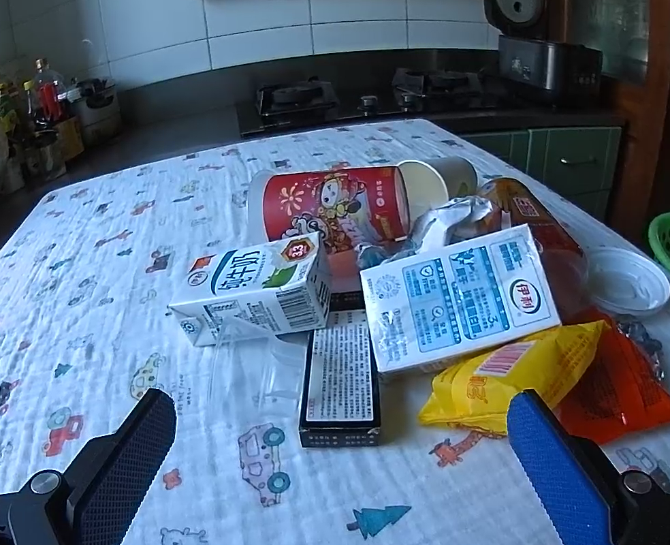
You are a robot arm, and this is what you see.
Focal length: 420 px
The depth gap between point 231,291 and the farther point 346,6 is 0.877 meters.
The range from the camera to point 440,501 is 0.189 meters.
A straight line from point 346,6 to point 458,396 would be 1.317 meters long.
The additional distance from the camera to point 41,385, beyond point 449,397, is 0.063 meters.
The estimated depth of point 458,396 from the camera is 0.201 meters.
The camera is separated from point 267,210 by 0.322 meters.
